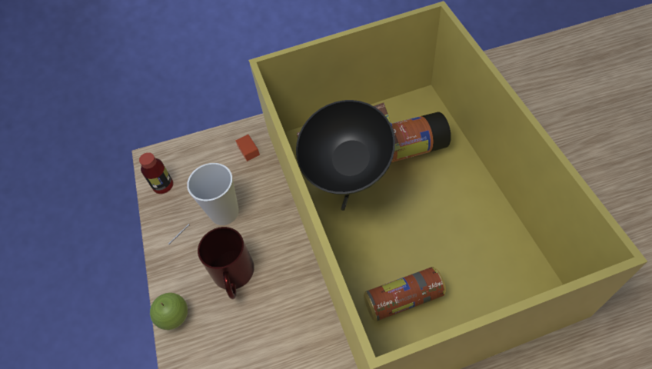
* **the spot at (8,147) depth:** 2053 mm
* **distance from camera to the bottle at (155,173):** 1035 mm
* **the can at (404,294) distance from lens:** 872 mm
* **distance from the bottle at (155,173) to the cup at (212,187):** 118 mm
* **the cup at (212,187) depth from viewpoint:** 1026 mm
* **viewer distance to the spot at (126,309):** 1641 mm
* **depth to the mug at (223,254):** 996 mm
